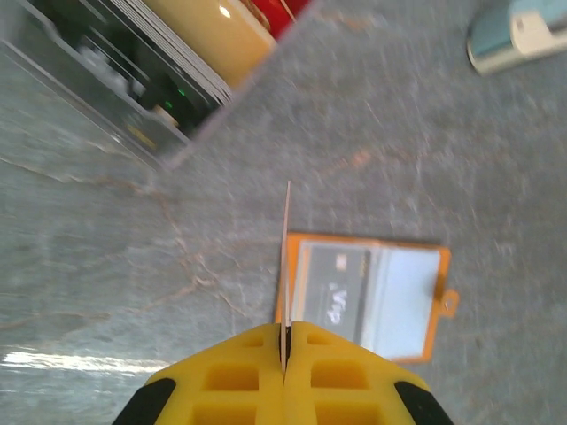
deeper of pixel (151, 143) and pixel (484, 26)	pixel (484, 26)
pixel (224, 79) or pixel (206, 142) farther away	pixel (206, 142)
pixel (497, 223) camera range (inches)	13.6
